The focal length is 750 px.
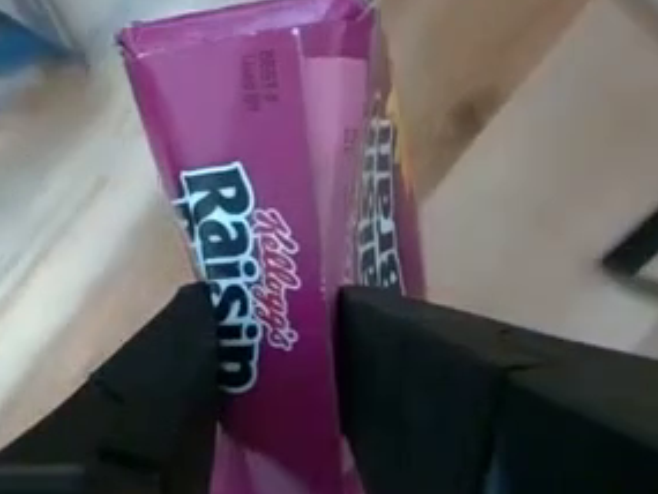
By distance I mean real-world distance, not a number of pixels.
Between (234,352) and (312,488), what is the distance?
2.0cm

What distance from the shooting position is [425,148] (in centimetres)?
27.6

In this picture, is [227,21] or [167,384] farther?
[227,21]

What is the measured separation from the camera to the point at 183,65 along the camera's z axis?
94 mm

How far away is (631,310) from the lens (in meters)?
0.289

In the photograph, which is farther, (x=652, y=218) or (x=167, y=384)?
(x=652, y=218)

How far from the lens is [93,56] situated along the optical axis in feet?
0.853

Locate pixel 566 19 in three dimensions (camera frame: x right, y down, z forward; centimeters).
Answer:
(8.3, -8.1, 27.7)

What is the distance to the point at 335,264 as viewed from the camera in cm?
9.8

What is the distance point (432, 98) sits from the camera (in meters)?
0.274

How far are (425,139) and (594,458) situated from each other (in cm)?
23.3

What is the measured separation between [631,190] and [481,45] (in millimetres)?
74

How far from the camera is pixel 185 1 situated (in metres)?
0.261

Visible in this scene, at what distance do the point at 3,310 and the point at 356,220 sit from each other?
0.679 feet

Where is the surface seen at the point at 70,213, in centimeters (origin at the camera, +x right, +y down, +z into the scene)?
(-9.5, -1.2, 26.5)

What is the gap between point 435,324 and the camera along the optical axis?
83 millimetres

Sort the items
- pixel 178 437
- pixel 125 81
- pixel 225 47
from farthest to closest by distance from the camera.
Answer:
1. pixel 125 81
2. pixel 225 47
3. pixel 178 437

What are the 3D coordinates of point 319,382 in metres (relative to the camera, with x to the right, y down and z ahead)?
(-0.002, 0.017, 0.097)

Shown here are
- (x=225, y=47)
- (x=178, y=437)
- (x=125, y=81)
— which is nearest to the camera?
(x=178, y=437)

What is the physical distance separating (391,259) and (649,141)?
0.198m

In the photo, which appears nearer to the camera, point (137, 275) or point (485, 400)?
point (485, 400)

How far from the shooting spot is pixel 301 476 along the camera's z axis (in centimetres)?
9.9

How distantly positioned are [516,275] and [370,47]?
196 millimetres
